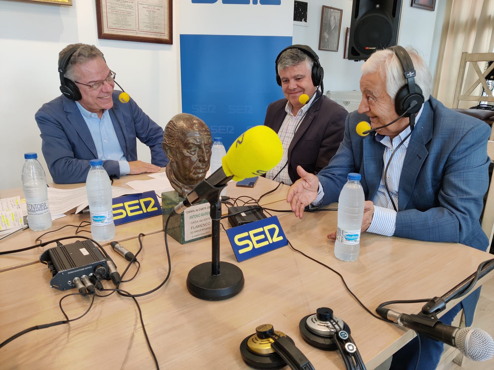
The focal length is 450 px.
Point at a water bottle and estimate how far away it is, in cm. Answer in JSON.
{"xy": [349, 219], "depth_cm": 113.9}
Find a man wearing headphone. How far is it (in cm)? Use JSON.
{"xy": [93, 122], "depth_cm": 197.2}
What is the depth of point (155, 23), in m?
2.65
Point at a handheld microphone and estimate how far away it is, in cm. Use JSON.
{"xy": [239, 163], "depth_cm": 78.6}
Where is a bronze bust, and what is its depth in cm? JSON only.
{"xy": [186, 151], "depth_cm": 120.9}
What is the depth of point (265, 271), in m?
1.06
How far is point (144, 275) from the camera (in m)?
1.04
